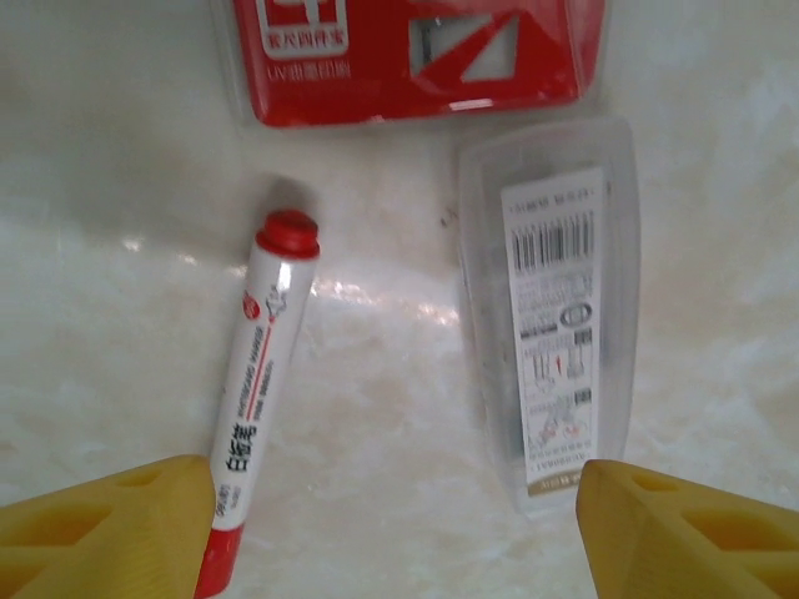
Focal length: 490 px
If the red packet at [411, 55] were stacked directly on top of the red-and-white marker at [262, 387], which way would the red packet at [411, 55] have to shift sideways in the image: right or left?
Left.
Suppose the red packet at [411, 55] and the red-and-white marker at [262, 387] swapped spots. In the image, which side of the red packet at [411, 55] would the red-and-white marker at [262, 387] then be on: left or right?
Right.
